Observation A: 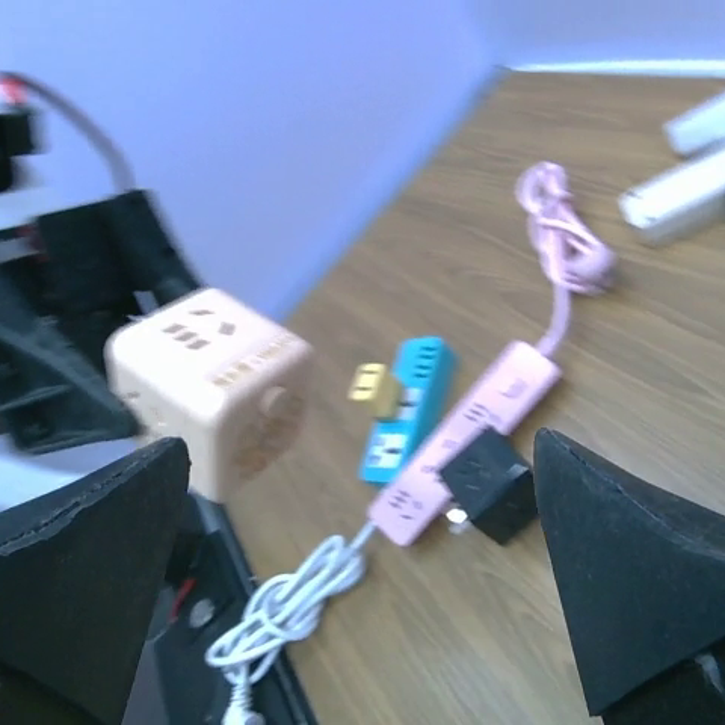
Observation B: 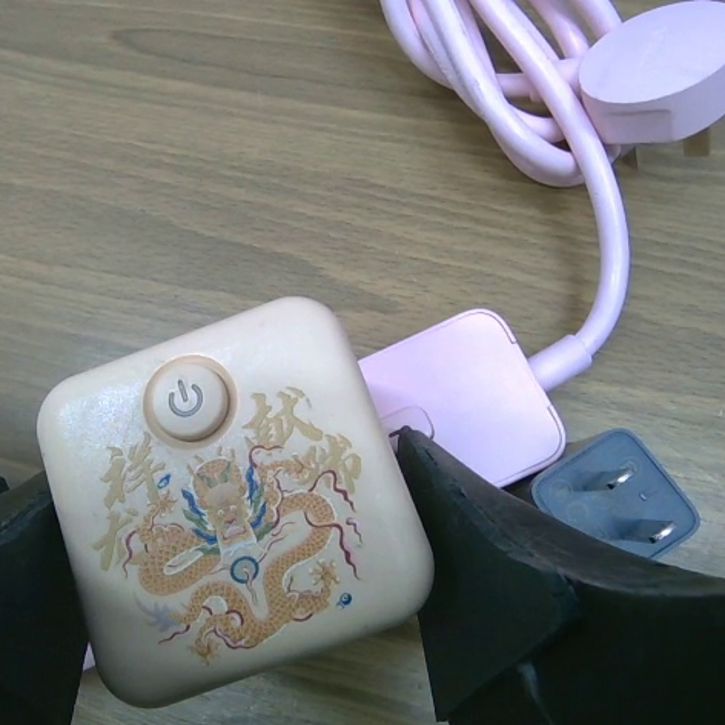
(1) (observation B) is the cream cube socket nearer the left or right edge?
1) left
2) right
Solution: 1) left
